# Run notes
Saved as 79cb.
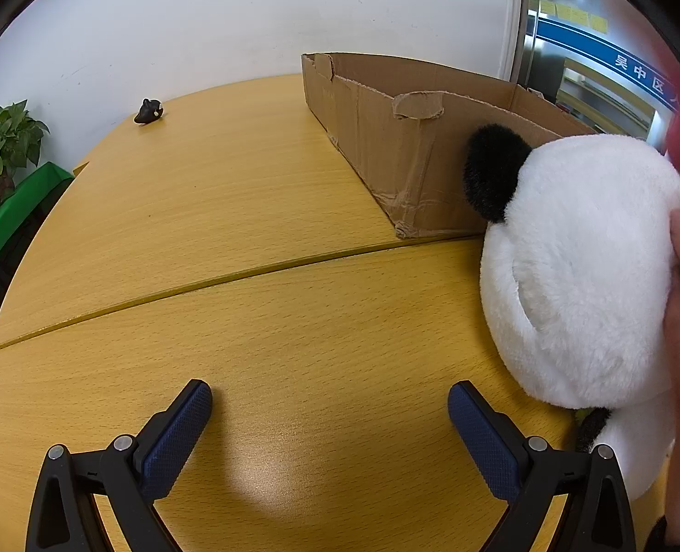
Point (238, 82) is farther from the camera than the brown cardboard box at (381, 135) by 470 millimetres.
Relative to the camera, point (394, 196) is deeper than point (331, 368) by 38 millimetres.
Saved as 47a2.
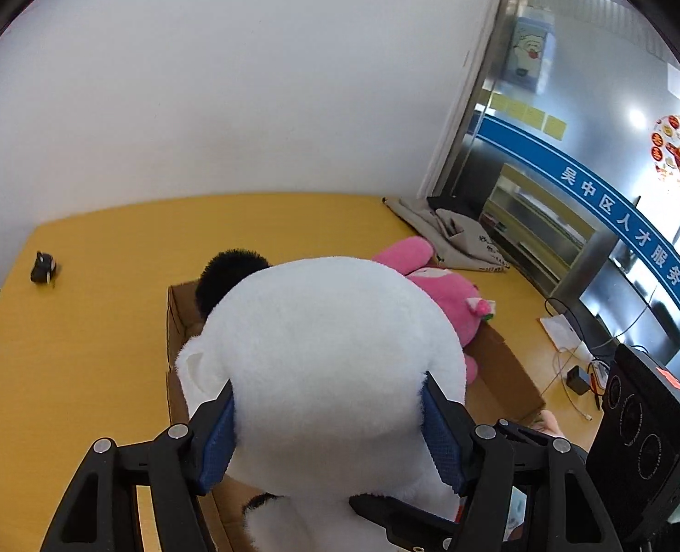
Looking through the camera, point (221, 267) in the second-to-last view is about 155 millimetres away.
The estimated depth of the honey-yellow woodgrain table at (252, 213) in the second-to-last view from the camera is 187 millimetres.
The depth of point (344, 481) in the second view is 93 millimetres.
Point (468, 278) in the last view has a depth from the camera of 658 millimetres.
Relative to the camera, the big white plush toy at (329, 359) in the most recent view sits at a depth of 100 millimetres.
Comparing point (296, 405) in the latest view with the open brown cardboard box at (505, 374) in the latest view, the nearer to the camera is point (296, 405) in the latest view.
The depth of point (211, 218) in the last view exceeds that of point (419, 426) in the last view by 448 millimetres.
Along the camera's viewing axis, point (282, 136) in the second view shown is 662 millimetres out.
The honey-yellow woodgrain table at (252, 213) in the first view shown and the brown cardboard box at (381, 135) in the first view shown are 100 millimetres apart.
